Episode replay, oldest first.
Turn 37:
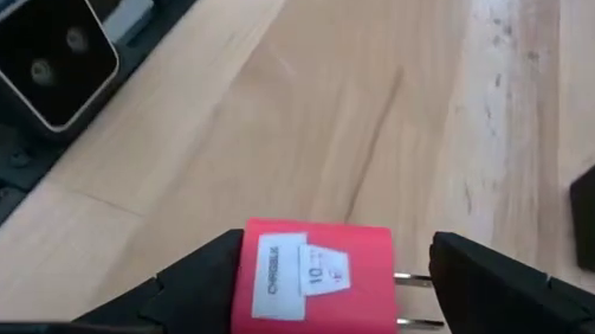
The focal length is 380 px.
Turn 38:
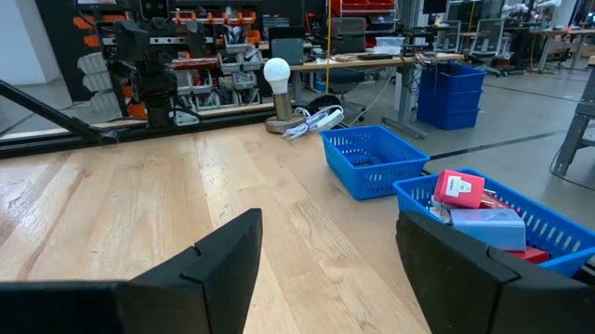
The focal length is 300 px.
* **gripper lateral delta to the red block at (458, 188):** right 151 millimeters
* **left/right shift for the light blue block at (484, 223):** right 153 millimeters
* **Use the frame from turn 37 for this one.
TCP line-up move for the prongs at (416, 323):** right 21 millimeters; down 16 millimeters
